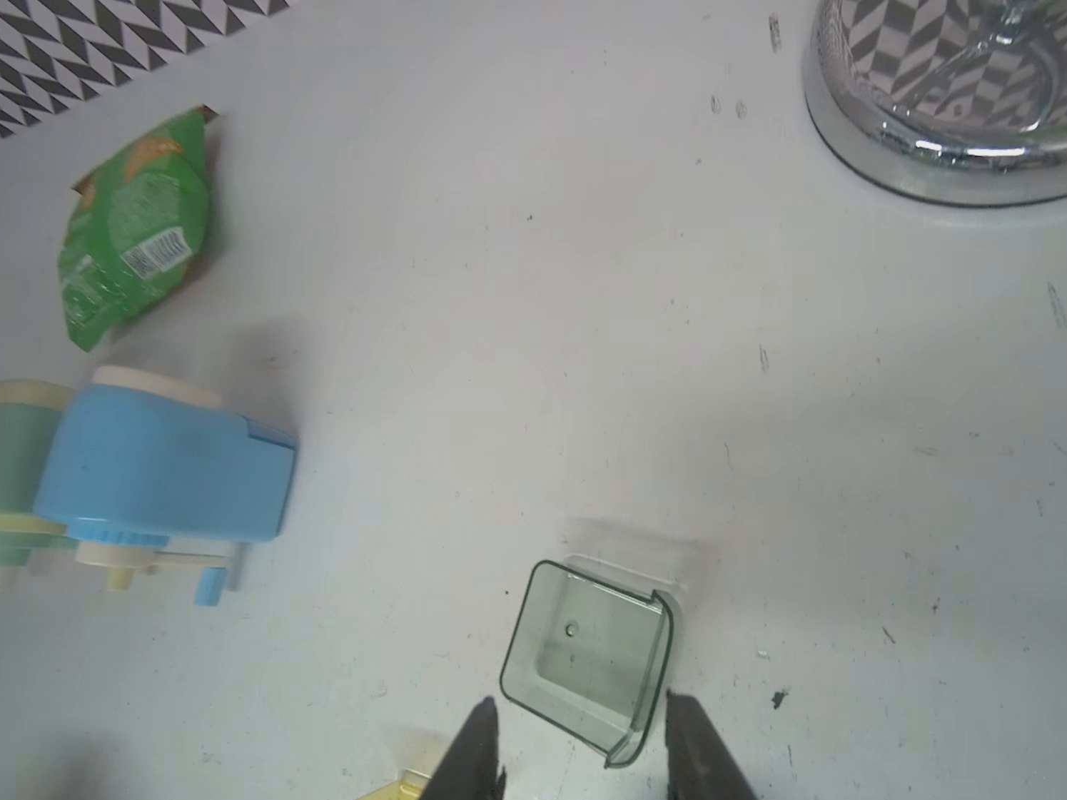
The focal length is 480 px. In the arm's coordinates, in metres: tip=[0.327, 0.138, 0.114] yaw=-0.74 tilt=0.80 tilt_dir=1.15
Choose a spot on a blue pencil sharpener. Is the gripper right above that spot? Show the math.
Blue pencil sharpener: at (163, 486)
Going straight down, the gripper lands at: (638, 660)
Gap right in the picture ≈ -0.195 m
Gap up in the picture ≈ 0.063 m
Picture right, in the arm's axes = (cos(yaw), sin(yaw)) = (cos(-0.74), sin(-0.74)) = (0.738, -0.674)
Picture up, in the arm's axes = (-sin(yaw), cos(yaw)) = (0.674, 0.738)
Move = gap right · picture right + gap up · picture up = -0.195 · (0.738, -0.674) + 0.063 · (0.674, 0.738) = (-0.101, 0.178) m
Target = tip + move = (0.327, 0.138) + (-0.101, 0.178) = (0.226, 0.316) m
Length of the move = √((-0.101)² + 0.178²) = 0.205 m
Lined up (within 0.02 m)? 0.205 ≥ 0.02, so no
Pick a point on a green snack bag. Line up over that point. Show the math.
Green snack bag: at (140, 218)
Going straight down, the gripper lands at: (638, 660)
Gap right in the picture ≈ -0.304 m
Gap up in the picture ≈ 0.238 m
Picture right, in the arm's axes = (cos(yaw), sin(yaw)) = (cos(-0.74), sin(-0.74)) = (0.738, -0.674)
Picture up, in the arm's axes = (-sin(yaw), cos(yaw)) = (0.674, 0.738)
Move = gap right · picture right + gap up · picture up = -0.304 · (0.738, -0.674) + 0.238 · (0.674, 0.738) = (-0.064, 0.381) m
Target = tip + move = (0.327, 0.138) + (-0.064, 0.381) = (0.263, 0.519) m
Length of the move = √((-0.064)² + 0.381²) = 0.386 m
Lined up to begin with (within 0.02 m)? 0.386 ≥ 0.02, so no
